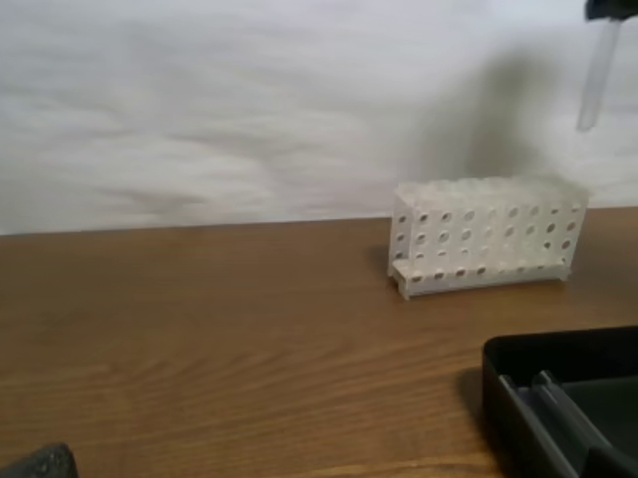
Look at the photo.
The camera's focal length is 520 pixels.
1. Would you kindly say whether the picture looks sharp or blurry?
Somewhat blurry
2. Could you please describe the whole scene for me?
A white rack full of round holes stands on a brown wood-grain table in front of a wrinkled white backdrop. A black tray with clear, tube-like items sits at the lower right. At the upper right, a clear tube hangs from something dark.
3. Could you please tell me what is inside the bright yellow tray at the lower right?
The tray at the lower right is actually black, and it holds clear, tube-like items.
4. Lateral offset direction of the rack at (486, 235) relative to the TCP: left or right?
Right
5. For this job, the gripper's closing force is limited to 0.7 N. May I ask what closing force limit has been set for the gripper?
0.7 N
